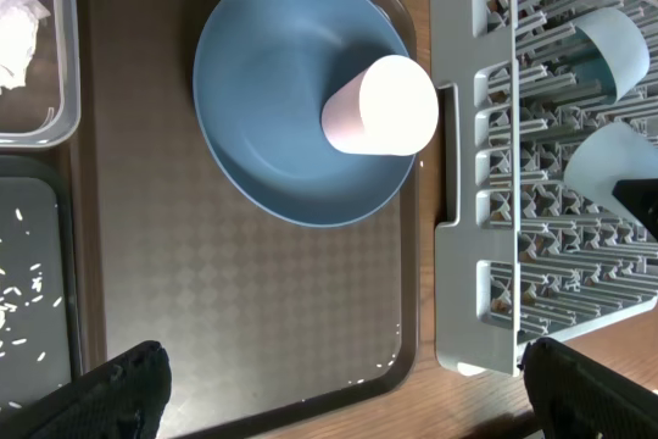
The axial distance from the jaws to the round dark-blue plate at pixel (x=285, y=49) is 30.4 centimetres.
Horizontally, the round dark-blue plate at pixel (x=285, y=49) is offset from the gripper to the left.
